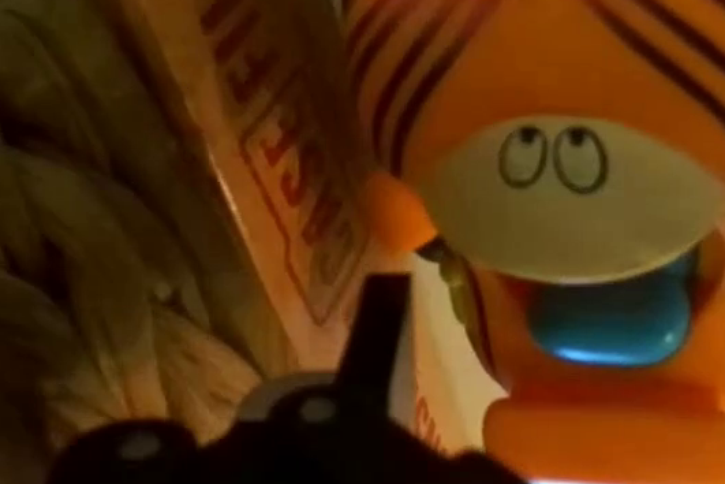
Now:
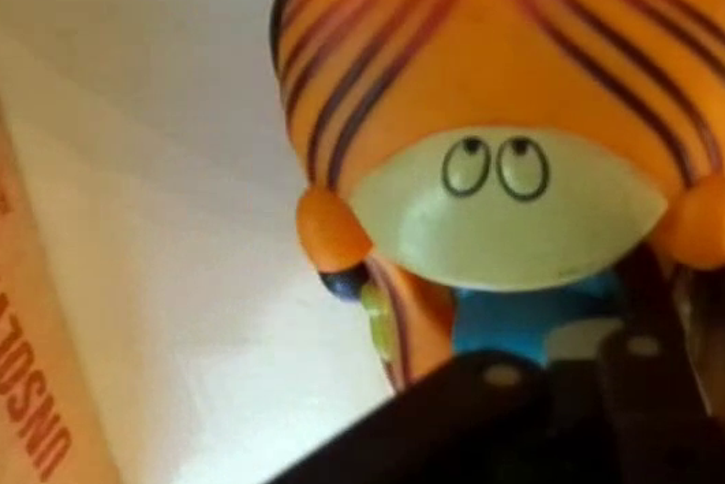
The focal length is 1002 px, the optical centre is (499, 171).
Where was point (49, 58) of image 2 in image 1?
hidden
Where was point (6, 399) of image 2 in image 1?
hidden
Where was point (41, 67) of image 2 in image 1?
hidden
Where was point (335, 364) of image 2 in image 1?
out of view
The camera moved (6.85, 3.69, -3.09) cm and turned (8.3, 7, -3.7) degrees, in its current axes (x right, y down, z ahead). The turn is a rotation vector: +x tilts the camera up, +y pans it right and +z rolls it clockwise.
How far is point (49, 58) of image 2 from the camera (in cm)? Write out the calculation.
Same point in image 1: hidden, so can't triangulate
Depth by eye ≈ 24.5 cm
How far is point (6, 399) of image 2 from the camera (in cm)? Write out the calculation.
Same point in image 1: hidden, so can't triangulate
Depth by eye ≈ 25.4 cm
